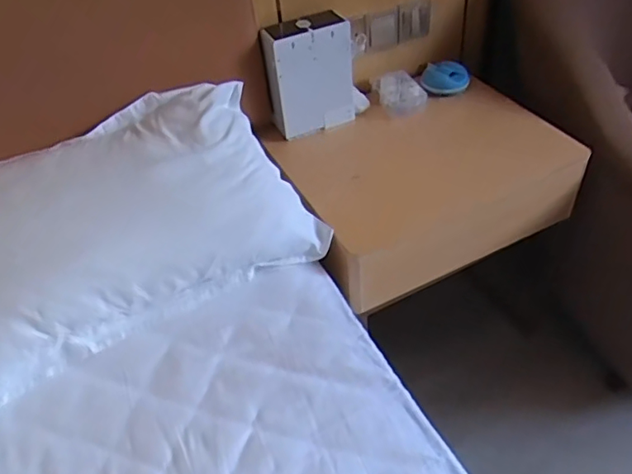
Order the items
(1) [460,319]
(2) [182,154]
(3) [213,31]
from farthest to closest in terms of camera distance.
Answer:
(1) [460,319] → (3) [213,31] → (2) [182,154]

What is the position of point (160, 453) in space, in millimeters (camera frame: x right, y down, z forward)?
(-215, 300, 767)

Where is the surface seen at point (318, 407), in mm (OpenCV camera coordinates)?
(4, 246, 799)

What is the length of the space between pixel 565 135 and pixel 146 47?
0.935 meters

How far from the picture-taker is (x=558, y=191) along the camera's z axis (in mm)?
1165

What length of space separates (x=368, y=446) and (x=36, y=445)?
474 mm

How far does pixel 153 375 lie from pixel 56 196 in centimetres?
32.2

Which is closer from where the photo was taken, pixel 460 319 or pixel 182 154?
pixel 182 154

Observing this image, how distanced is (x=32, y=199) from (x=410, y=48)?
92.6cm

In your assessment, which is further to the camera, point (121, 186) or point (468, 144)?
point (468, 144)

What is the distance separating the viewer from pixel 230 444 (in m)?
0.763

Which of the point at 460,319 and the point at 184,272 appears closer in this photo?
the point at 184,272

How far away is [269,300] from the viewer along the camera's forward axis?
3.042 feet

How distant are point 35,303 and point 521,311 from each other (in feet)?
4.250

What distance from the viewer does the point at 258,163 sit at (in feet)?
3.303

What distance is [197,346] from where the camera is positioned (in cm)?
88.8

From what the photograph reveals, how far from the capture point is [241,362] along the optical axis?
0.858m

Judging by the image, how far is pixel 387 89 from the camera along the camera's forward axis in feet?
4.323

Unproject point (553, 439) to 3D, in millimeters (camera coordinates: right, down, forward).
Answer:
(544, 465, 1273)

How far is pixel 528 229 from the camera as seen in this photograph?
121.0 centimetres

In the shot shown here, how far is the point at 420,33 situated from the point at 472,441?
0.975 m

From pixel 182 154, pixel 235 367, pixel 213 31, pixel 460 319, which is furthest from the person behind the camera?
pixel 460 319

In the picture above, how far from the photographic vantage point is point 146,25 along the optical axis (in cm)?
120.2
